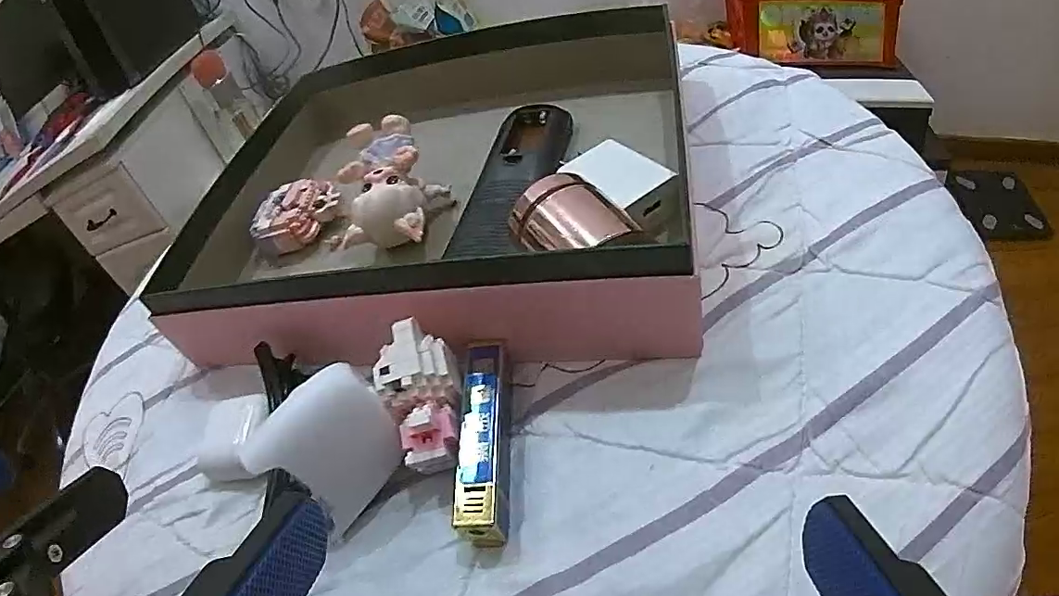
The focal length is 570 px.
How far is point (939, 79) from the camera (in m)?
1.087
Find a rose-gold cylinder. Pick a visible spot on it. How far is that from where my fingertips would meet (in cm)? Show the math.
Where the fingertips would meet: pixel (565, 496), depth ≈ 12.9 cm
Rose-gold cylinder: pixel (559, 215), depth ≈ 22.4 cm
Forward = object depth - fingertip depth = 22.4 - 12.9 = 9.5 cm
Right of the fingertips ≈ -0.2 cm
Down from the fingertips ≈ -8.5 cm
Straight-line distance = √(forward² + right² + down²) = √(9.5² + (-0.2)² + (-8.5)²) = 12.7 cm
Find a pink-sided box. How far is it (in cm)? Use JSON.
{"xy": [219, 295], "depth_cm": 23.5}
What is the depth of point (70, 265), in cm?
139.2
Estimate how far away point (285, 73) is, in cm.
121.1
